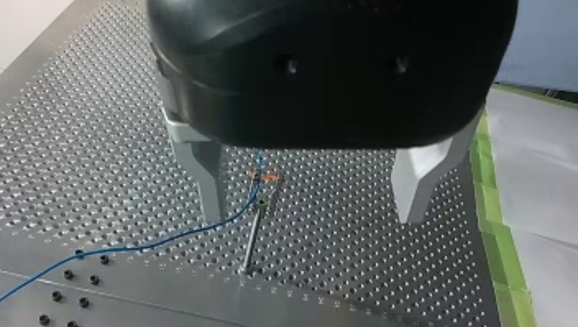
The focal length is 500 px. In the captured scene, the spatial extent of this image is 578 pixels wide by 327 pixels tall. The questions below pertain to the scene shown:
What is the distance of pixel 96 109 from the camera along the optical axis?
30.97 inches

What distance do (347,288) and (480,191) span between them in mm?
330

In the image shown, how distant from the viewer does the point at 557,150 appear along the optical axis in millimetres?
969

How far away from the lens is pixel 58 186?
0.657 metres

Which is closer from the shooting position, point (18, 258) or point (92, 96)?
point (18, 258)

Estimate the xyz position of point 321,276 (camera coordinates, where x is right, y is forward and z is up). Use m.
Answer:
(0.041, 0.635, -0.145)

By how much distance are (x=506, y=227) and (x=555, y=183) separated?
0.186 m

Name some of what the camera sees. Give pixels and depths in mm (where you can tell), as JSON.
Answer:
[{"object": "cable", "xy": [169, 240]}, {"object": "thin post", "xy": [253, 234], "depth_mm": 570}]

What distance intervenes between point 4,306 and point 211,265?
229mm

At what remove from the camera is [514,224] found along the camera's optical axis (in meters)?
0.787

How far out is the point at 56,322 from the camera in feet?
1.704

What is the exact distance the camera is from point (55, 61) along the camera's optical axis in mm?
854

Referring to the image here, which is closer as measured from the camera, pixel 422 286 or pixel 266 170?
pixel 422 286

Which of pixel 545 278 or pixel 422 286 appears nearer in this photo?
pixel 422 286

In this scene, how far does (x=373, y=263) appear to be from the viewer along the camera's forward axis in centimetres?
66.8

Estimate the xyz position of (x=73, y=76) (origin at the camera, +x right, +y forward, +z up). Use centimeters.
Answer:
(-36.1, 83.6, 14.5)

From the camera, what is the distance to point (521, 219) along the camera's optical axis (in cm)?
79.9

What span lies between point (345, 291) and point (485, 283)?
0.204m
